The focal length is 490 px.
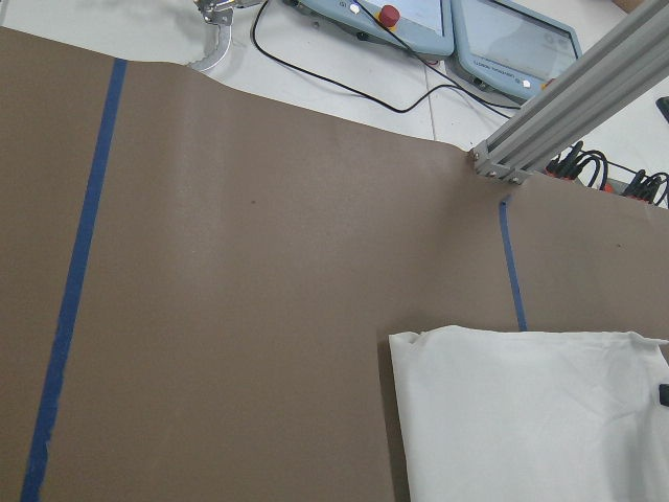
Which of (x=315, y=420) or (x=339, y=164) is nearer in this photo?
(x=315, y=420)

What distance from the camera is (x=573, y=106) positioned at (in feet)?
1.46

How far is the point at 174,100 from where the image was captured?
0.42 m

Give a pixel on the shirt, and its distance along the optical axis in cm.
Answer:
[533,417], 43.9 cm

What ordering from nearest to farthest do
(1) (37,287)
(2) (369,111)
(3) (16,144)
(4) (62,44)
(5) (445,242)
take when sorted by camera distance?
(1) (37,287) < (3) (16,144) < (4) (62,44) < (5) (445,242) < (2) (369,111)

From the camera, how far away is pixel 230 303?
37.0 centimetres

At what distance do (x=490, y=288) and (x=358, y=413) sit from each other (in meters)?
0.20

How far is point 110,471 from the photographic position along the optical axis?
297mm

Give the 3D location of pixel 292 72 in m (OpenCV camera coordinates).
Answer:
(-0.056, -0.238, 0.639)

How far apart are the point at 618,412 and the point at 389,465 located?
10.50 inches

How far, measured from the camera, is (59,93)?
1.245ft

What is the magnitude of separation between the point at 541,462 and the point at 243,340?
0.28m

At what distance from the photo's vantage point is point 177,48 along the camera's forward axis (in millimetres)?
579

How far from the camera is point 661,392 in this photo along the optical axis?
1.735 ft

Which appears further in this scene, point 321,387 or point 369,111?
point 369,111

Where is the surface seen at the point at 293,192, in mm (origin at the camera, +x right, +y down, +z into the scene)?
(-37, -54, 434)

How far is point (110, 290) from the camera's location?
13.31 inches

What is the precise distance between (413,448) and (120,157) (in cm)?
32.0
